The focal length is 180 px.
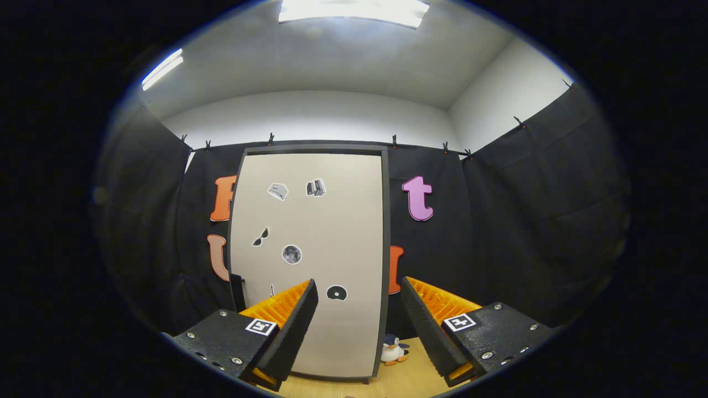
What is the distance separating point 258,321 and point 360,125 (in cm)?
148.4

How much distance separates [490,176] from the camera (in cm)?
83.5

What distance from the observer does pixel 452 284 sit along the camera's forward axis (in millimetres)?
828

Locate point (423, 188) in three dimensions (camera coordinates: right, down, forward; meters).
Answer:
(0.354, -0.110, 0.954)

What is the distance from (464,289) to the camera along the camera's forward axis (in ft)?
2.686

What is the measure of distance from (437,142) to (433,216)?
35.23 inches

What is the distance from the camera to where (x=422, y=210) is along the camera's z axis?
3.034 ft

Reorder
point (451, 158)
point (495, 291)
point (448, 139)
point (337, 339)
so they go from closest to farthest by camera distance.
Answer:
point (337, 339), point (495, 291), point (451, 158), point (448, 139)

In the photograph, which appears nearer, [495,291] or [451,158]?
[495,291]

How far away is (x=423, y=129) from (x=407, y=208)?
0.980 m

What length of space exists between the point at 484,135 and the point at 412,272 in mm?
1376

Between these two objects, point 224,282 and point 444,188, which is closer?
point 224,282

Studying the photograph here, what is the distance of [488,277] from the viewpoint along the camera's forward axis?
0.745 metres

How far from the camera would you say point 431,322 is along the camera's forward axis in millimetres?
75

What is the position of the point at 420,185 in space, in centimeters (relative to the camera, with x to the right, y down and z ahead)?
(34.0, -13.2, 95.8)

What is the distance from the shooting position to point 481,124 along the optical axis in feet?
3.816

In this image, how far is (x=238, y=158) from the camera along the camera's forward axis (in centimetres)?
85.1
